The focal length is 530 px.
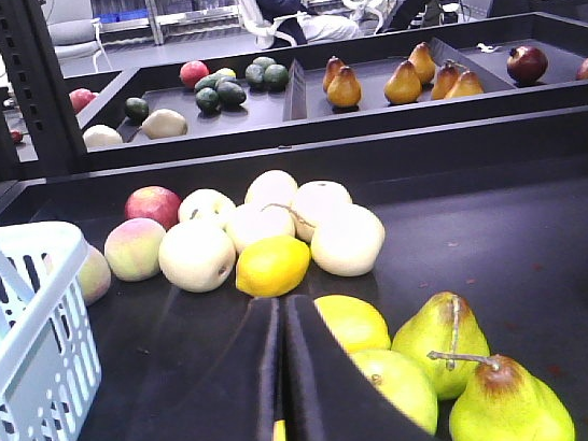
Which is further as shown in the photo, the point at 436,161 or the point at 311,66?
the point at 311,66

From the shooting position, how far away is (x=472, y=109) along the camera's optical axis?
2.922 ft

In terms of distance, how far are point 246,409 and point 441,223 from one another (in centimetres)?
64.7

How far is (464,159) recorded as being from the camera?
81.5 centimetres

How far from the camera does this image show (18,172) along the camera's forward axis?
893mm

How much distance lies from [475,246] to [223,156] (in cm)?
38.7

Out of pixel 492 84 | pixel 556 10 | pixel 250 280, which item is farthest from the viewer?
pixel 556 10

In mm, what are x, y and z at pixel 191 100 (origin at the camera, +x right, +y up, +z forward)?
(-270, 316, 1388)

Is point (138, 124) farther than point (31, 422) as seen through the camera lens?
Yes

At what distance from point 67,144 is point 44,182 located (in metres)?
0.069

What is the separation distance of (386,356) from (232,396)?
0.336 m

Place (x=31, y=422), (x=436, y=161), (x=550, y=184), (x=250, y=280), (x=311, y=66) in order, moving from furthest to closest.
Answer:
(x=311, y=66)
(x=436, y=161)
(x=550, y=184)
(x=250, y=280)
(x=31, y=422)

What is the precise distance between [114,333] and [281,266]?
0.191m

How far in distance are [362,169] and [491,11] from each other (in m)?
2.221

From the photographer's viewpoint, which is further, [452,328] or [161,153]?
[161,153]

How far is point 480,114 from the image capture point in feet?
2.940

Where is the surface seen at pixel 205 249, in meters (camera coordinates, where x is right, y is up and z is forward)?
(-0.097, -0.031, 0.583)

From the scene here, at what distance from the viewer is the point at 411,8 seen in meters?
2.373

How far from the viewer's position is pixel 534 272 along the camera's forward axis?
0.574 metres

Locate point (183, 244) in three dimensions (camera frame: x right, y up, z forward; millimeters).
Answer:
(-121, -27, 583)

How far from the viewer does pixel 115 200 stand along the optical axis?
82.2 centimetres

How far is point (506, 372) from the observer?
1.133ft

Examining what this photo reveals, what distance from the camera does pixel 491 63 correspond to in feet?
4.355
